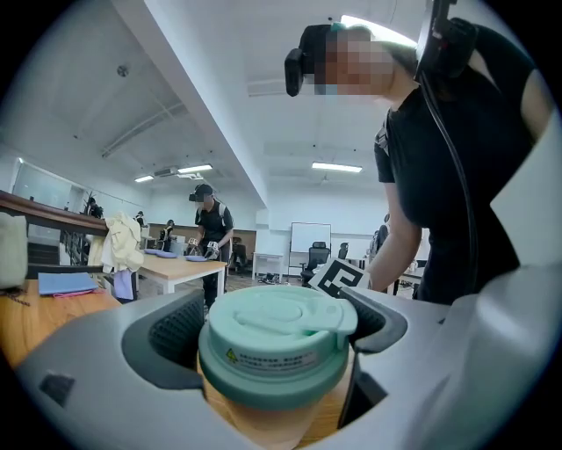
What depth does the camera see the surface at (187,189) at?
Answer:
Looks like 4.11m.
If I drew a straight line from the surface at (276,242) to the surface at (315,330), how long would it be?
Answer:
Looks like 4.09m.
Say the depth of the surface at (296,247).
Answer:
Around 3.95m.
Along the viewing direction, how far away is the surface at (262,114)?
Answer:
The surface at (262,114) sits about 2.19m away.
